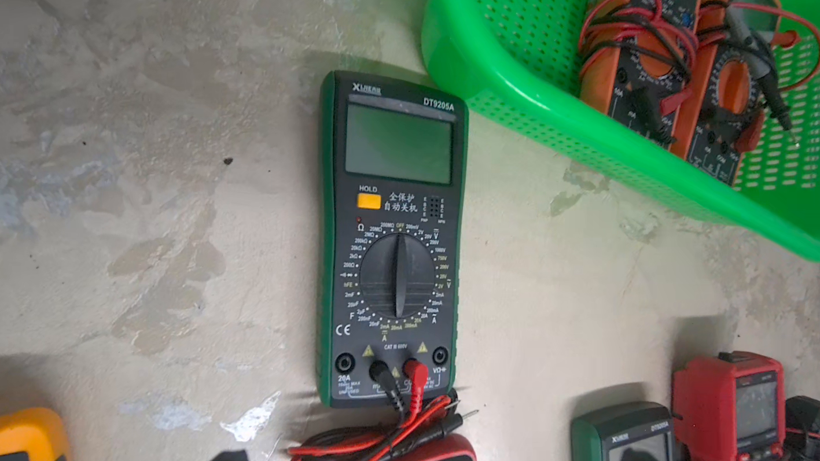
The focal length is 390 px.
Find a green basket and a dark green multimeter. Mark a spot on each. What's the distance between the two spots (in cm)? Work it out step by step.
Green basket: pixel (559, 112), depth ≈ 16.7 cm
Dark green multimeter: pixel (394, 239), depth ≈ 21.1 cm
Difference in the image plane ≈ 9.1 cm
Depth difference = 21.1 - 16.7 = 4.4 cm
Distance = √(difference in the image plane² + depth difference²) = √(9.1² + 4.4²) = 10.1 cm
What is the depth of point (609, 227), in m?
0.31
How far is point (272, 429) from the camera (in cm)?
20.9
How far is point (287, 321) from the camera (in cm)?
21.2
